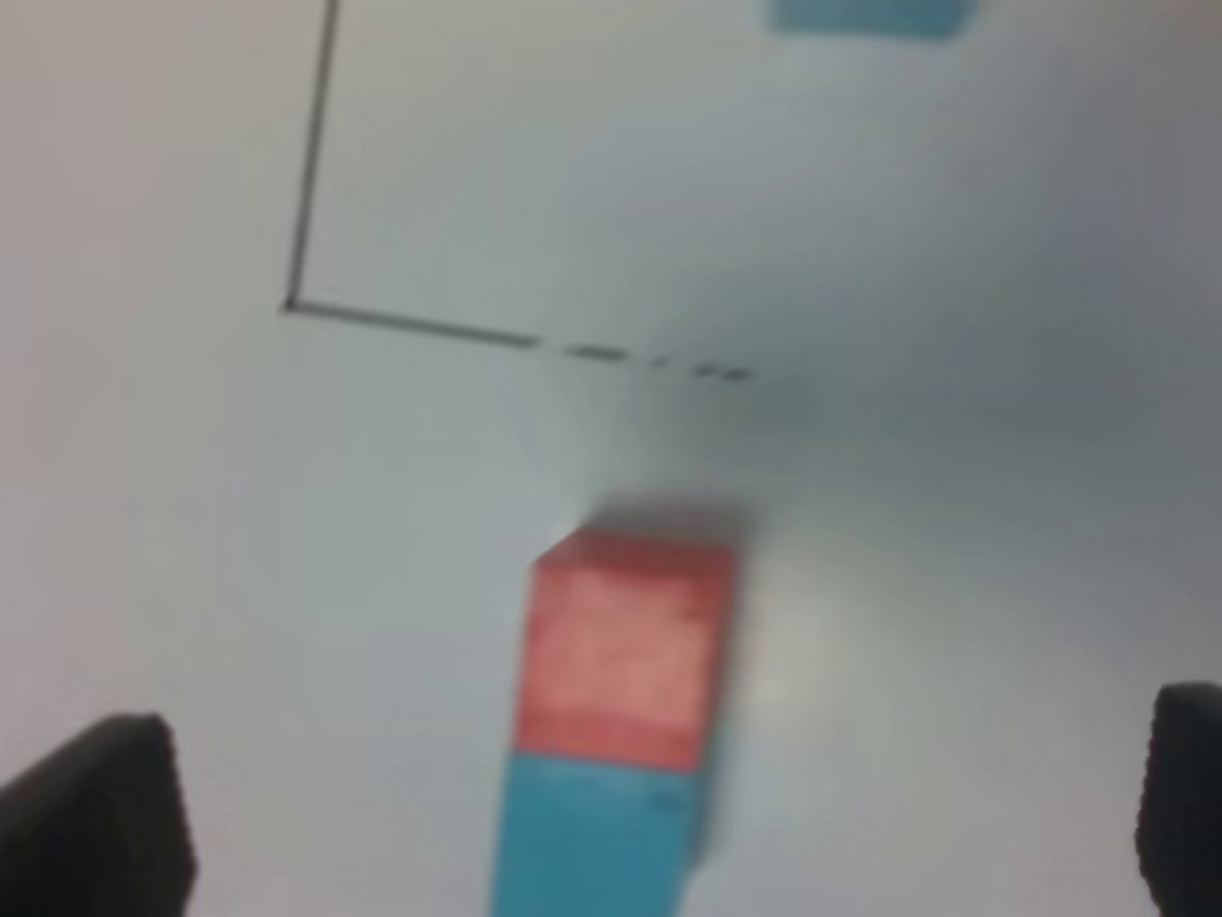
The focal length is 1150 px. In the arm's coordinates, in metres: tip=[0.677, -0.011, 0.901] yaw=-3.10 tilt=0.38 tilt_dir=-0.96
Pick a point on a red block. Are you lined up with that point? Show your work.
Red block: at (631, 612)
Where the gripper would land: (768, 537)
Gap right in the image ≈ -0.023 m
Gap up in the image ≈ -0.007 m
Image right, in the arm's axes = (cos(yaw), sin(yaw)) = (cos(-3.10), sin(-3.10)) = (-0.999, -0.042)
Image up, in the arm's axes = (-sin(yaw), cos(yaw)) = (0.042, -0.999)
Move = gap right × image right + gap up × image up = -0.023 × (-0.999, -0.042) + (-0.007) × (0.042, -0.999) = (0.023, 0.008) m
Target = tip + move = (0.677, -0.011) + (0.023, 0.008) = (0.700, -0.003) m
Length of the move = √(0.023² + 0.008²) = 0.024 m
Lined up (within 0.02 m)? 0.024 ≥ 0.02, so no
